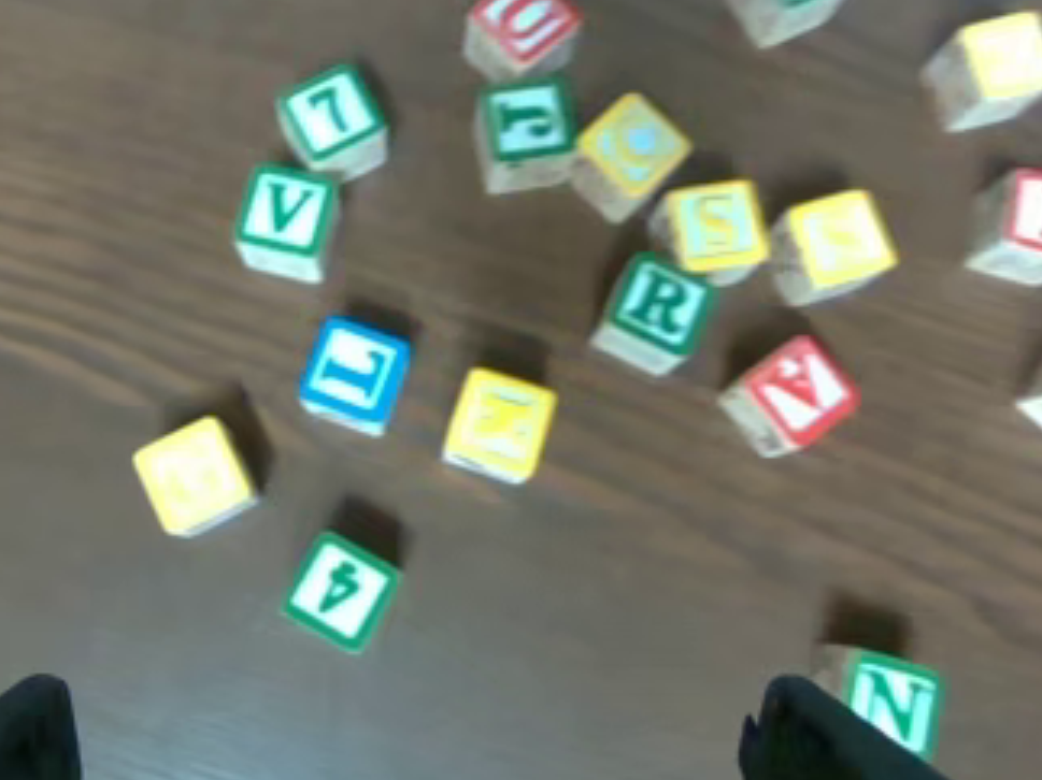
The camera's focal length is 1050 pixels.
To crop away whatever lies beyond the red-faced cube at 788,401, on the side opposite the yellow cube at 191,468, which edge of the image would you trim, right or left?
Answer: right
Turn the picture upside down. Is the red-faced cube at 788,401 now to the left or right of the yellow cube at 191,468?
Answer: left
